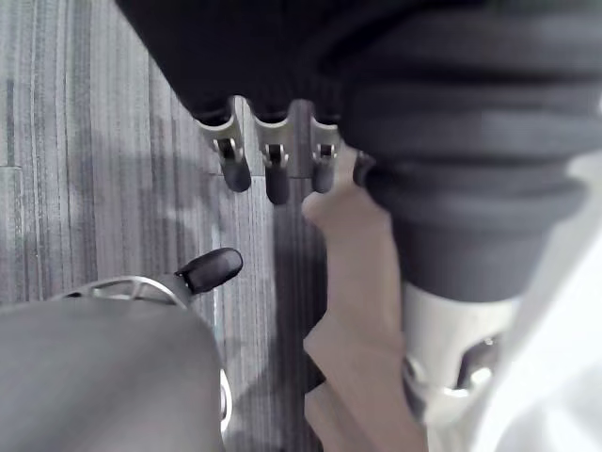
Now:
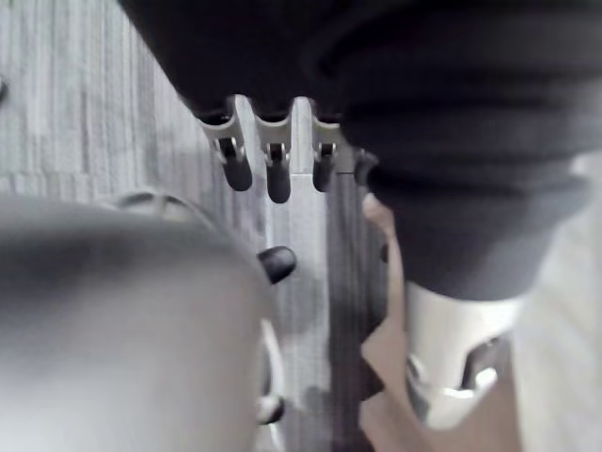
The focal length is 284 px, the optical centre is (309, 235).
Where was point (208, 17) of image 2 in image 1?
on the gripper
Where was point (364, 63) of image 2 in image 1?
on the gripper
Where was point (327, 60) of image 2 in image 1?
on the gripper
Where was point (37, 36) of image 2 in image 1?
out of view
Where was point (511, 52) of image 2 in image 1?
on the gripper
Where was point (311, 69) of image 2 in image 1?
on the gripper
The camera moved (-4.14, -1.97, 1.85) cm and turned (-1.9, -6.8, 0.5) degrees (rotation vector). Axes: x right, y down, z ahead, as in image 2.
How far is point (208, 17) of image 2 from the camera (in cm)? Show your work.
In image 1: it moves with the camera, so can't triangulate
Estimated depth ≈ 6.4 cm
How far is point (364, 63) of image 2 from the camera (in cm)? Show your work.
In image 1: it moves with the camera, so can't triangulate
Estimated depth ≈ 5.4 cm
